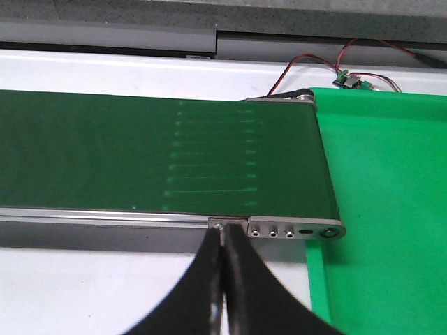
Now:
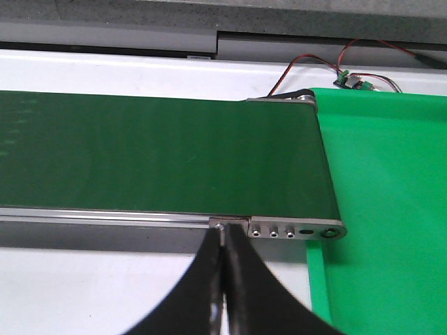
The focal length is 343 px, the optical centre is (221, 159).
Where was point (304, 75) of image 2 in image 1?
[304, 74]
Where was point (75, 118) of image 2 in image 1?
[73, 118]
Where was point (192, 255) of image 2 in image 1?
[192, 255]
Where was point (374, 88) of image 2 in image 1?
[373, 88]
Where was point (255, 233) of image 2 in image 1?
[255, 233]
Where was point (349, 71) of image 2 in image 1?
[348, 71]
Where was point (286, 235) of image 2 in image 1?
[285, 235]
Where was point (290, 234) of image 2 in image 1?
[289, 234]
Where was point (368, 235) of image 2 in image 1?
[367, 235]
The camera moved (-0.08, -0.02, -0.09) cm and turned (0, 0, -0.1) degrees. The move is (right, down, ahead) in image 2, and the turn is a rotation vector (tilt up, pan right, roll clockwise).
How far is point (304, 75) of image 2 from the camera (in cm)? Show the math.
In image 1: (304, 74)
Lens distortion: small
Corrected for the turn = (304, 74) rotated by (0, 0, 0.1) degrees = (304, 74)
Shift in y = 74 - 75 = -1 px, too small to triangulate
Depth by eye ≈ 52.9 cm
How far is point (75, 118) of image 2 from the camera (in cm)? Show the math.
In image 1: (73, 118)
Lens distortion: small
Corrected for the turn = (73, 118) rotated by (0, 0, 0.1) degrees = (73, 118)
Shift in x = 73 - 75 = -2 px, too small to triangulate
Depth by eye ≈ 35.5 cm
